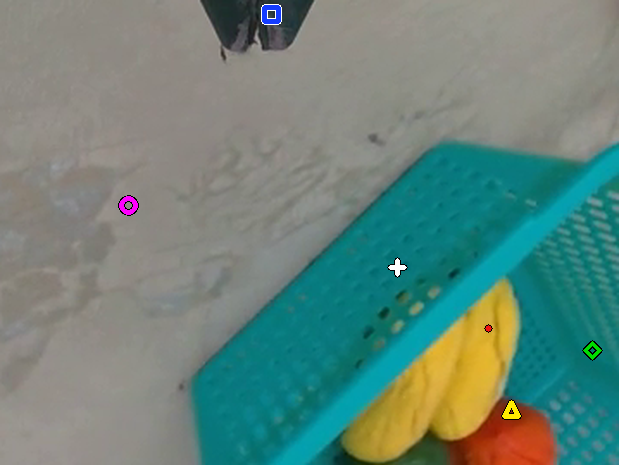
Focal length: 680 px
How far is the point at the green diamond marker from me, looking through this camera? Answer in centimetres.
50.6 cm
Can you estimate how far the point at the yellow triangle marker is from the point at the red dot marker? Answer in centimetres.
11.2 cm
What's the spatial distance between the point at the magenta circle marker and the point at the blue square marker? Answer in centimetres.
21.7 cm
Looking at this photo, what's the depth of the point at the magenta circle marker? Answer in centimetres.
28.7 cm
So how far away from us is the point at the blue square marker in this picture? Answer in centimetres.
8.4 cm
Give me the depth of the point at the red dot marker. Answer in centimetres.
39.9 cm
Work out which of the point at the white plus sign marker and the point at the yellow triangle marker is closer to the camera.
The point at the white plus sign marker
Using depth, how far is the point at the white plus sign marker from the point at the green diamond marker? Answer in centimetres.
26.8 cm
